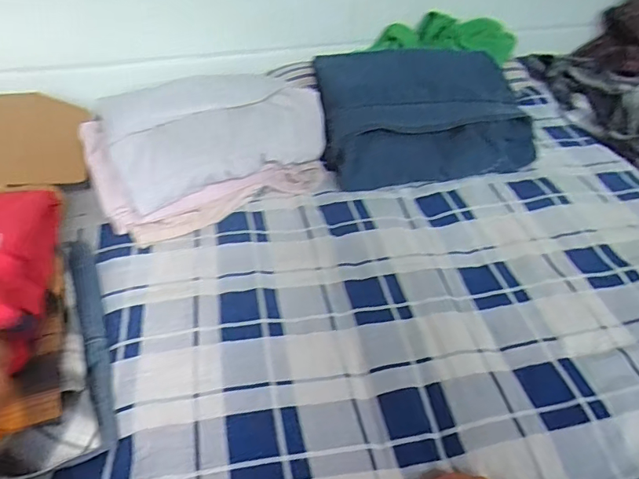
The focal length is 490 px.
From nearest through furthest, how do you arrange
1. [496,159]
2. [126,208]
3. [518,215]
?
[126,208], [518,215], [496,159]

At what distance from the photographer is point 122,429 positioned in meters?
0.434

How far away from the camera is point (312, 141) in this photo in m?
0.723

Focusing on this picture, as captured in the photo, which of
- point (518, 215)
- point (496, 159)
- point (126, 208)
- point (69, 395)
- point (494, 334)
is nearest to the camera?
point (69, 395)

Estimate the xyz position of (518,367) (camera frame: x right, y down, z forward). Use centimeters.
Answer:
(20.6, 13.2, 50.3)

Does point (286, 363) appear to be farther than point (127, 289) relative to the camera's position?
No

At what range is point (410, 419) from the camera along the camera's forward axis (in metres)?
0.461

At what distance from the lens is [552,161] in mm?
909

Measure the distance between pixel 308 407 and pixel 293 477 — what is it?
0.068 m

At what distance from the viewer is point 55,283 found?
1.655 ft

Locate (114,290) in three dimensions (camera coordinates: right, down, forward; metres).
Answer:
(-0.239, 0.060, 0.566)

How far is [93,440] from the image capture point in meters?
0.401

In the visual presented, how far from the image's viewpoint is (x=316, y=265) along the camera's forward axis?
0.613 m

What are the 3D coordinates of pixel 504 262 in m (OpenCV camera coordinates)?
(0.243, 0.030, 0.639)

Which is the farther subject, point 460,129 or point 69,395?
point 460,129

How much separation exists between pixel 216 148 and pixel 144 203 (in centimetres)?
12.2

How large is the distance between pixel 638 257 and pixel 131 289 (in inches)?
25.96

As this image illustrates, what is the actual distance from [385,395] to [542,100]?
799 mm

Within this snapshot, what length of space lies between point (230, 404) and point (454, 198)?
47.2 centimetres

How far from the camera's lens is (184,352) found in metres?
0.495

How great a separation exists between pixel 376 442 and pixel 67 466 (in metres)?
0.264

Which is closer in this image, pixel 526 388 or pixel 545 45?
pixel 526 388

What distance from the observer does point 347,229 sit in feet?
2.198
